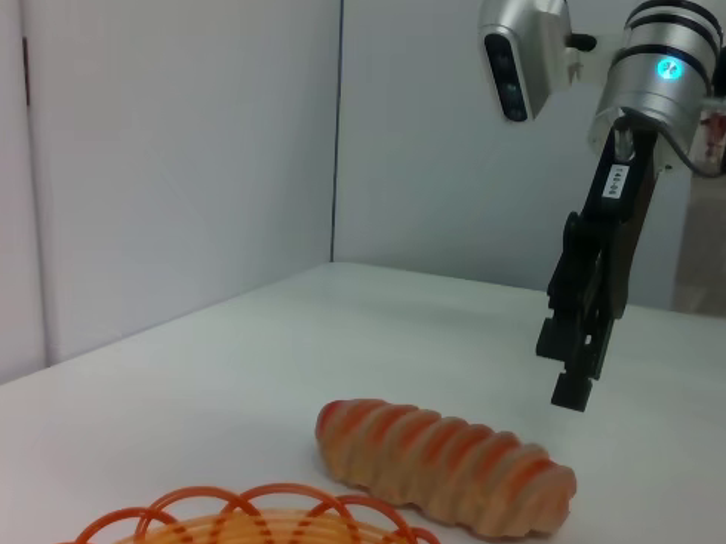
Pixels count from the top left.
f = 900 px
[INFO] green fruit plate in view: no
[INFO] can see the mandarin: no
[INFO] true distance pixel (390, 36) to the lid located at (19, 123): no lid visible
